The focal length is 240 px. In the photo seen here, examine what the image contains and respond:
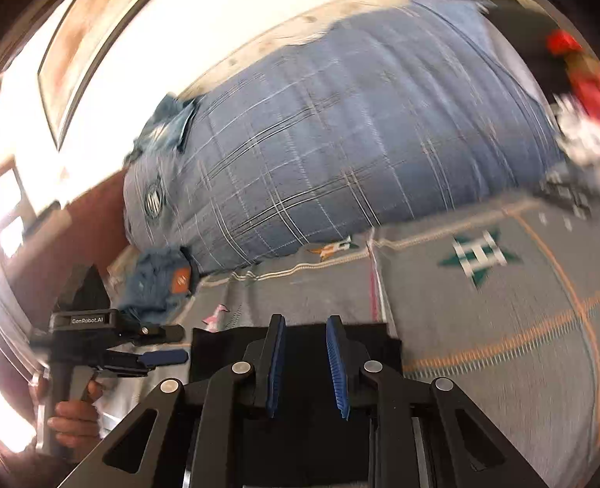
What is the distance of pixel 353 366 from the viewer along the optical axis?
0.261ft

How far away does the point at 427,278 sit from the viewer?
0.243 m

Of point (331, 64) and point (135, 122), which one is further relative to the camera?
point (135, 122)

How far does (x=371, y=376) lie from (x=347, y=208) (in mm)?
404

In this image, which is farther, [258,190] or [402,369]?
[258,190]

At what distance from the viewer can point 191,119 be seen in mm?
514

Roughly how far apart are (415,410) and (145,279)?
69.9 cm

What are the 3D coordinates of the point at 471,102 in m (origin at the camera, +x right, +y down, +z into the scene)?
(0.313, -0.267, 0.301)

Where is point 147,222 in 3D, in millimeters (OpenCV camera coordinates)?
(-488, -77, 659)

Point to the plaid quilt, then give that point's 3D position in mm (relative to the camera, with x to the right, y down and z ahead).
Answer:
(335,148), at (66, -179, 421)

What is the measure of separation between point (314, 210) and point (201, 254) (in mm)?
330

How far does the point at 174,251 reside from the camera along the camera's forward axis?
59.8cm

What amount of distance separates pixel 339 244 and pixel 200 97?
1.705ft

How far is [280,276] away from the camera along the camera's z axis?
1.358 feet

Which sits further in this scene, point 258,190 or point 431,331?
point 258,190

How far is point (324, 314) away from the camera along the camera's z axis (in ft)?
0.910

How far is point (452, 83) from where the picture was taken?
30.5 centimetres

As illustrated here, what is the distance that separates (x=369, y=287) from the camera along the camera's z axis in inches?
11.08
